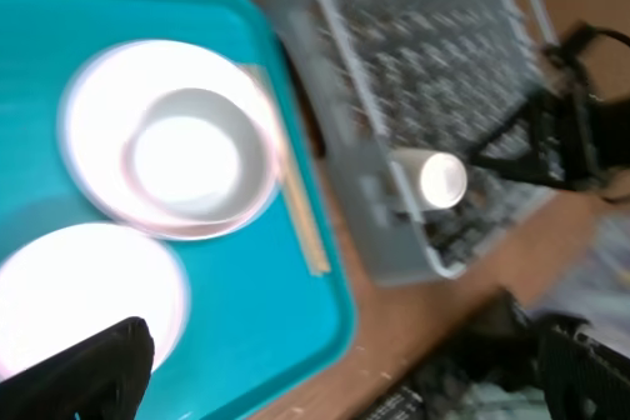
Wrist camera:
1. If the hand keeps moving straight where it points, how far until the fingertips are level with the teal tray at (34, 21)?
28.9 cm.
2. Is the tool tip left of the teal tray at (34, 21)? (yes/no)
No.
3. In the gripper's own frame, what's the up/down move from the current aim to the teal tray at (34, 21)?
Up 5.6 cm.
